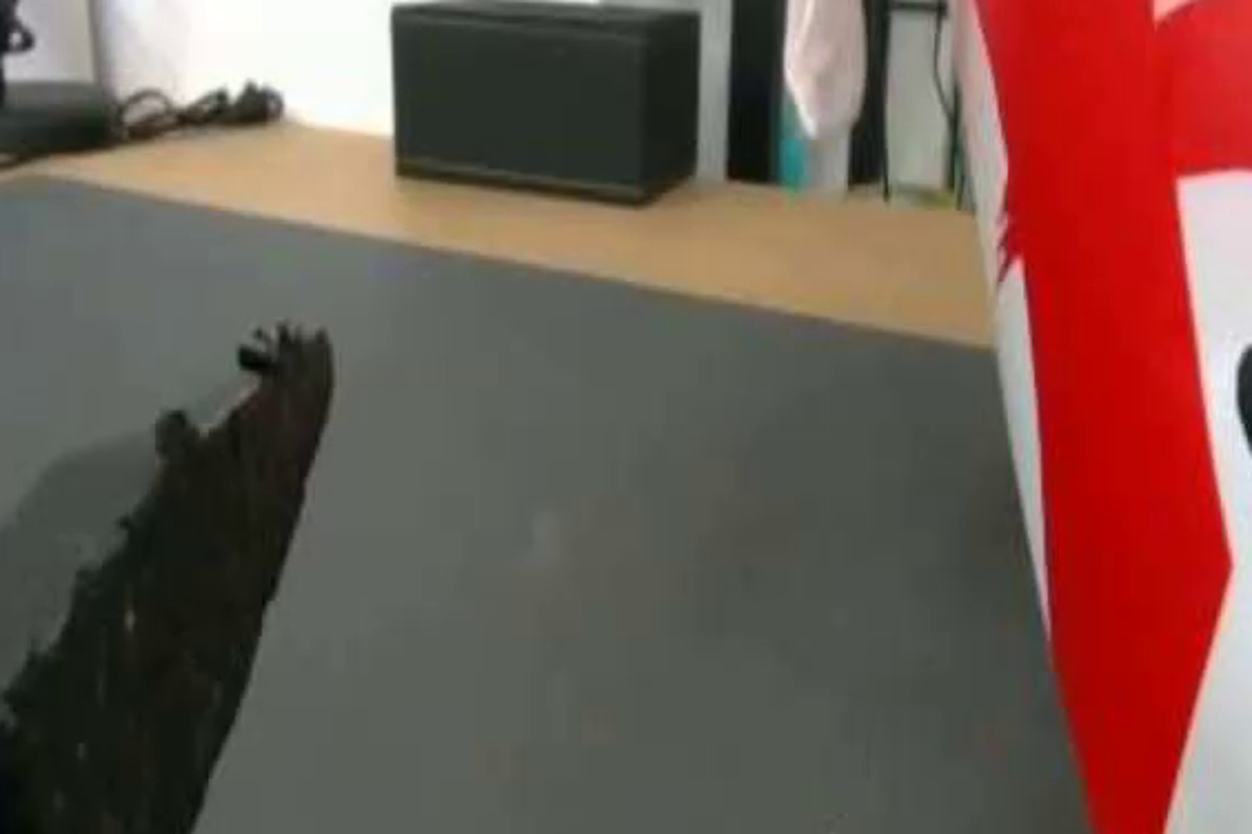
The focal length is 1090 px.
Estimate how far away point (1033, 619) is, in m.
0.34
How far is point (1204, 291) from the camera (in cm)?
18.7
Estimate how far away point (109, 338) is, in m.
0.52
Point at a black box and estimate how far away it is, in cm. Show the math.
Pixel: (513, 89)
Edge pixels: (394, 90), (697, 109)
Span in the image = √((697 - 394)² + (109 - 90)²) = 304 px
Actual span ≈ 22.3 cm
Depth = focal length × actual span / span in the image = 1090 × 22.3 / 304 = 80.0 cm
